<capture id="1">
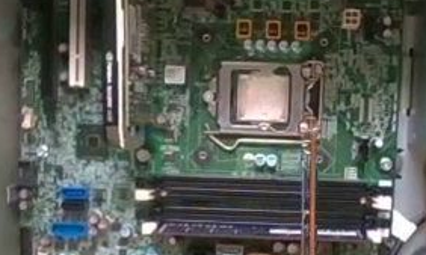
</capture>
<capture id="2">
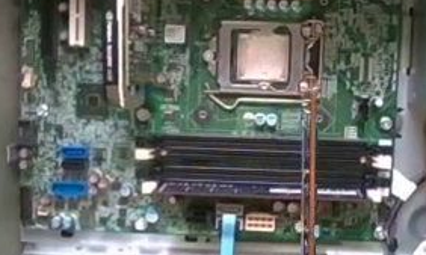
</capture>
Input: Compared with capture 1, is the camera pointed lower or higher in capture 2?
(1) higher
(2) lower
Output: 2
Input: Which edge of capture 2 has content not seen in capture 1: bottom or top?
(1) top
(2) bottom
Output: 2
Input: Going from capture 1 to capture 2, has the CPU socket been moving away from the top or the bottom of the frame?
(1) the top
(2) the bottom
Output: 2
